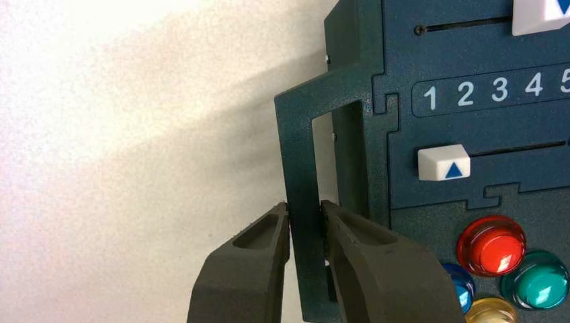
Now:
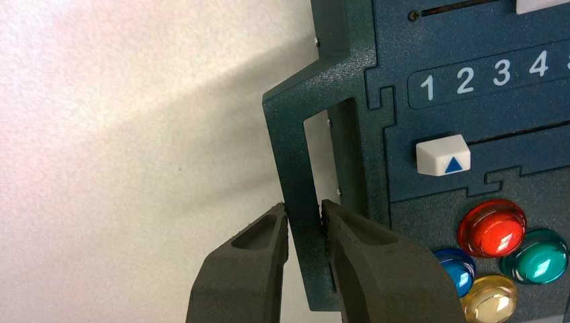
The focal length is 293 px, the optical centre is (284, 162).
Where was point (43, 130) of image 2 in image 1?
[100, 196]
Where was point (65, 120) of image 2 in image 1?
[121, 188]
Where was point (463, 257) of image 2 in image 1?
moved
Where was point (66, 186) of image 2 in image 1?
[112, 246]
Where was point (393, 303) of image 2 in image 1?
on the gripper
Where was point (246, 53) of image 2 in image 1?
hidden
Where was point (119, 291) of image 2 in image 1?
out of view
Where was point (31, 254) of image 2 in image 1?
[69, 308]
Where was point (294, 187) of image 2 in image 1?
moved
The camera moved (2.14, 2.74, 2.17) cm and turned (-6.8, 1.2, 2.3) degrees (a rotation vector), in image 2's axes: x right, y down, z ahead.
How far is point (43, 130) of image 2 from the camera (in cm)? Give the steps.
Match in image 1: (100, 196)
Lens distortion: small
With the camera's turn undone = (100, 196) rotated by (6.8, -1.2, -2.3) degrees = (94, 169)
Parallax in x = 94 − 43 = 51 px
Pixels from centre = 94 − 284 = -190 px
Depth = (focal length × move right − pixels from centre × move ahead) / parallax = (293 × 2.14 − (-190) × 2.17) / 51 = (627.02 − (-412.3)) / 51 = 1039.32 / 51 = 20.4 cm
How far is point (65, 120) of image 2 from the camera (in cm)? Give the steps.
Match in image 1: (121, 188)
Lens distortion: small
With the camera's turn undone = (121, 188) rotated by (6.8, -1.2, -2.3) degrees = (114, 160)
Parallax in x = 114 − 65 = 49 px
Pixels from centre = 114 − 284 = -170 px
Depth = (focal length × move right − pixels from centre × move ahead) / parallax = (293 × 2.14 − (-170) × 2.17) / 49 = (627.02 − (-368.9)) / 49 = 995.92 / 49 = 20.3 cm
